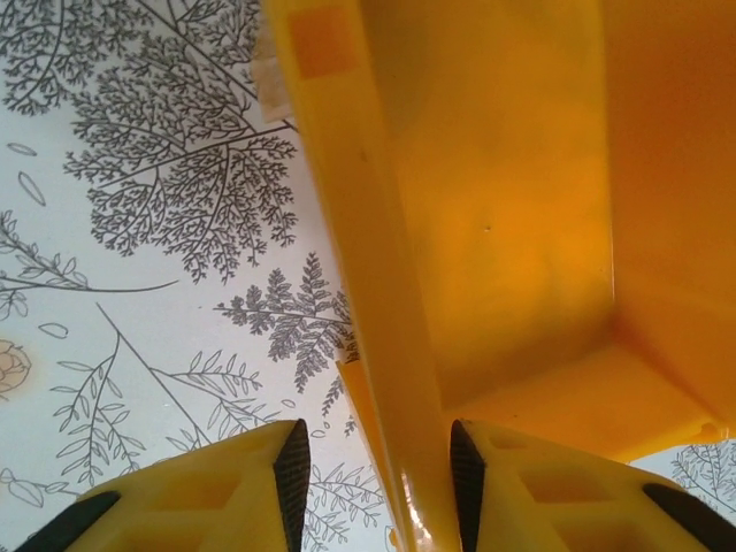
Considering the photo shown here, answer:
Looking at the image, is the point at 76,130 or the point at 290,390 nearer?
the point at 76,130

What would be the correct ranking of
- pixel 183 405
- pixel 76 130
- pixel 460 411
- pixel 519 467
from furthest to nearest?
pixel 460 411 → pixel 183 405 → pixel 76 130 → pixel 519 467

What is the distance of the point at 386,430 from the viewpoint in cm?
7.6

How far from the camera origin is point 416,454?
7.9 centimetres

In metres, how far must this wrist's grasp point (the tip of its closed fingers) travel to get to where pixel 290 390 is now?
0.063

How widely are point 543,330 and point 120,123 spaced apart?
153 millimetres

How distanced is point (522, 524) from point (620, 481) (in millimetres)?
19

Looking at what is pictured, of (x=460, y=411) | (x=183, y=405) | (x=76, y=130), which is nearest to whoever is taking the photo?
(x=76, y=130)

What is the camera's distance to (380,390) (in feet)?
0.244

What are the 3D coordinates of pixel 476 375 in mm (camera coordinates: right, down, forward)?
(39, 37, 167)

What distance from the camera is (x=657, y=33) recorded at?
12.3cm

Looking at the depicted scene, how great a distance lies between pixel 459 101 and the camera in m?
0.135

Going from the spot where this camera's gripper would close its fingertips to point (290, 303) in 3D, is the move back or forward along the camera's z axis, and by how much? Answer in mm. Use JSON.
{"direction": "forward", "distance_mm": 47}

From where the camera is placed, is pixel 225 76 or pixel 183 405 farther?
pixel 183 405

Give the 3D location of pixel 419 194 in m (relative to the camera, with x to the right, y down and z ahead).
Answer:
(0.015, -0.026, 0.141)

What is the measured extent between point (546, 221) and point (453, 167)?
41 millimetres

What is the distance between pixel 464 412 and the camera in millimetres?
167

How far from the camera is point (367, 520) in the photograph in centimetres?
17.5

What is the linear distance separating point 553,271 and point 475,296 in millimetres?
31

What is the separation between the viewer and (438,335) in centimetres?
15.8

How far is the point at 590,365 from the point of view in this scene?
0.172 meters

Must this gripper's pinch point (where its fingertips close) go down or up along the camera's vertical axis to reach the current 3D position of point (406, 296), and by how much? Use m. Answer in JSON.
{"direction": "up", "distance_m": 0.031}

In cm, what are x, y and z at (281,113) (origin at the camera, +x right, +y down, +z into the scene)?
(-2.5, -4.5, 12.4)

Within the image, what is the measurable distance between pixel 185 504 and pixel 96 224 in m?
0.084

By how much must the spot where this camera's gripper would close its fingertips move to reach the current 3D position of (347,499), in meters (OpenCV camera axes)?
(-0.011, 0.050, 0.076)

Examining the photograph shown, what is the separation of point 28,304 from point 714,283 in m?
0.193

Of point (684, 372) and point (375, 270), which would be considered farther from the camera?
point (684, 372)
